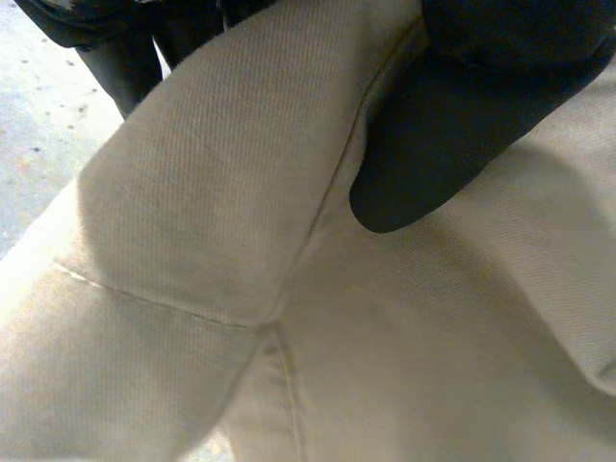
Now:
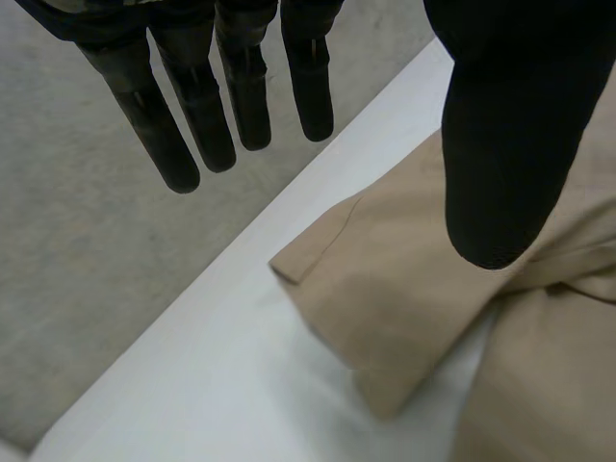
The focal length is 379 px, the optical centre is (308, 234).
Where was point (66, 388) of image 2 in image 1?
out of view
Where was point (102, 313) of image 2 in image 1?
out of view
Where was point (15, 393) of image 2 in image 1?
out of view
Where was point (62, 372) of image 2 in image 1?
out of view
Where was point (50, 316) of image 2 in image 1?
out of view
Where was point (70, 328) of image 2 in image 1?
out of view
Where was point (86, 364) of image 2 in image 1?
out of view
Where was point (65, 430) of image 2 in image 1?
out of view
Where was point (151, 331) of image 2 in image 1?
out of view
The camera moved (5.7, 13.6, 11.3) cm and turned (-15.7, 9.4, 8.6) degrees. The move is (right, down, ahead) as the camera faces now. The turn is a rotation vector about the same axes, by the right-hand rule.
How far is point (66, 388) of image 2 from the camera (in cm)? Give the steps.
Same point in image 1: out of view, so can't triangulate
Depth by eye ~ 57.2 cm
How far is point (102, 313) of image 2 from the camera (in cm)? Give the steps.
Same point in image 1: out of view, so can't triangulate
Depth by eye ~ 58.3 cm
